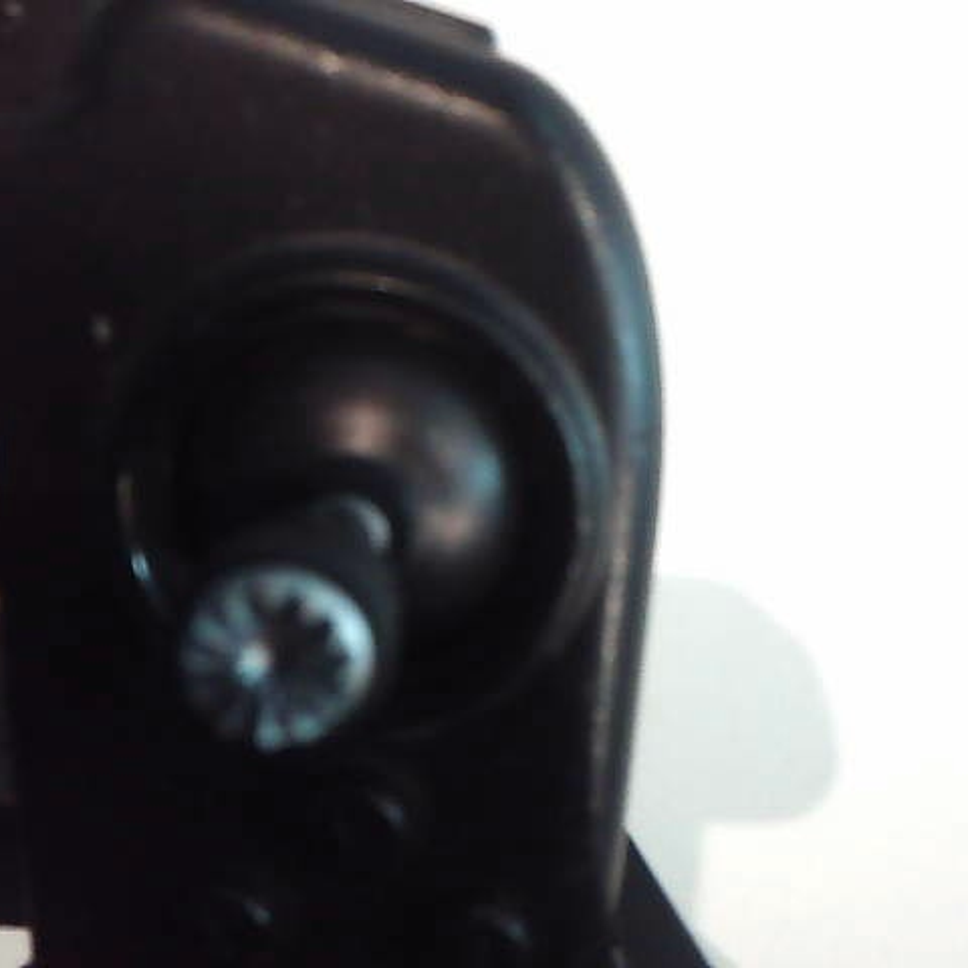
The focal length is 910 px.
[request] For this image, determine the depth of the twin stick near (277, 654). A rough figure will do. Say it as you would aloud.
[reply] six centimetres
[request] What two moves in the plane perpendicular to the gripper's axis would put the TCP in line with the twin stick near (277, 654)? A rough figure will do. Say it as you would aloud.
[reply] left: zero centimetres and up: four centimetres
